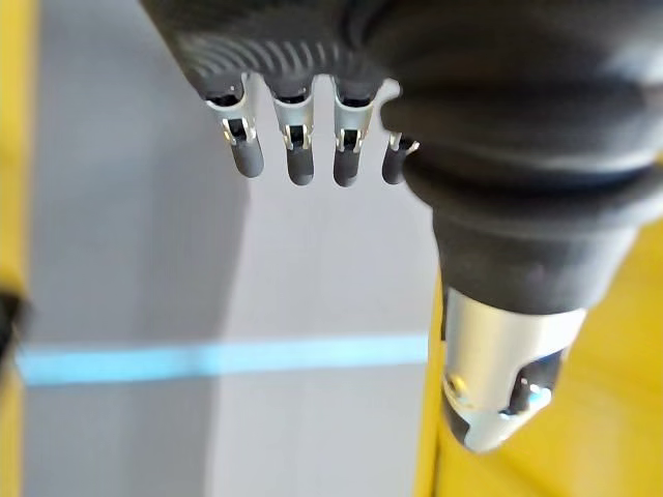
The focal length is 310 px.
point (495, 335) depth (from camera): 14 centimeters.
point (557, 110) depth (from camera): 5 centimeters.
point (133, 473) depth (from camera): 56 centimeters.
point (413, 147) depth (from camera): 23 centimeters.
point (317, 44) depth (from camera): 6 centimeters.
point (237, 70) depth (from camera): 6 centimeters.
